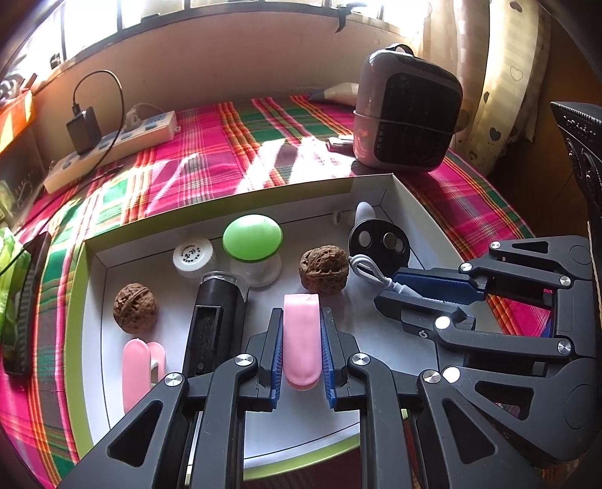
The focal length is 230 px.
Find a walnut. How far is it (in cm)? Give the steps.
Position in the image: (324, 268)
Endpoints: (298, 270), (348, 270)
Apparent size = 348 − 298 = 50 px
Physical size ≈ 2.8 cm
Depth = focal length × physical size ÷ apparent size = 230 × 2.8 ÷ 50 = 12.9 cm
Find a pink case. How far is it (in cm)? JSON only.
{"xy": [302, 339], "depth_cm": 9.9}
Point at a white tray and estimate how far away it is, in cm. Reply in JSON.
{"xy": [376, 188], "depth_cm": 17.4}
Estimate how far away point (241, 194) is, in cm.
13.8
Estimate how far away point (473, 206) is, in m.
0.221
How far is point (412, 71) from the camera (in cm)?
13.8
